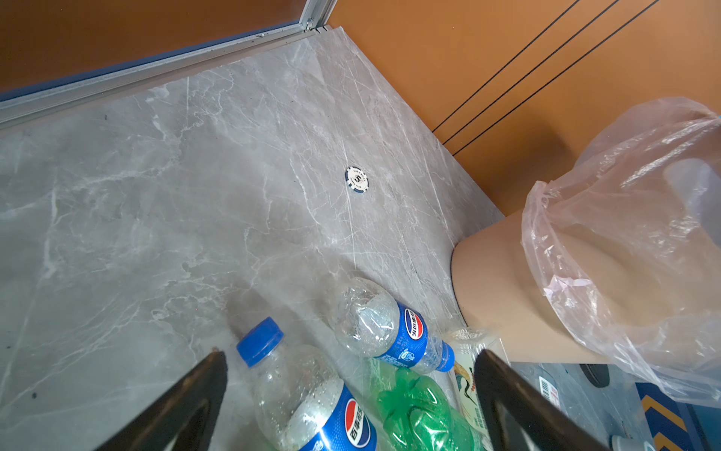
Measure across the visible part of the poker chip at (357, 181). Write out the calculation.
Actual size ≈ 4.0 cm
Edge pixels: (352, 166), (361, 193)
Apparent size = √((361 − 352)² + (193 − 166)²) = 28 px
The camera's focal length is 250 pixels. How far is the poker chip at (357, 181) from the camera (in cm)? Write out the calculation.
Depth = focal length × actual size / apparent size = 250 × 4.0 / 28 = 35.7 cm
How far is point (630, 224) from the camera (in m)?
0.228
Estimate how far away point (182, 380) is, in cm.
7.7
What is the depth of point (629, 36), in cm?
38.5
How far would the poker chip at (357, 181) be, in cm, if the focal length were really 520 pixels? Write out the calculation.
Depth = focal length × actual size / apparent size = 520 × 4.0 / 28 = 74.3 cm
